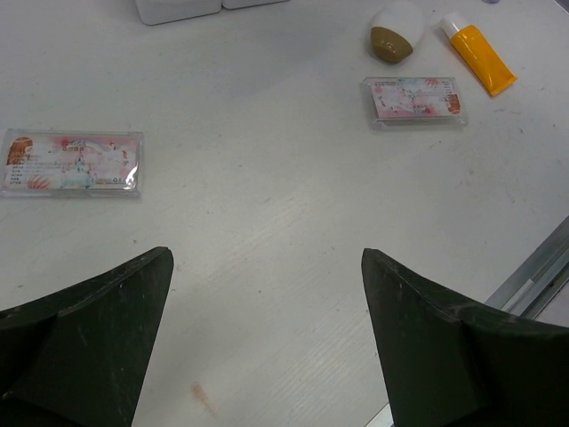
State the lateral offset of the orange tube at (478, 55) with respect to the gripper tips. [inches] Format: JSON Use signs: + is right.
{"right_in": 9.8}
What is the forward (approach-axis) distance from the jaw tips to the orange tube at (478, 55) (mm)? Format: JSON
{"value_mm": 343}
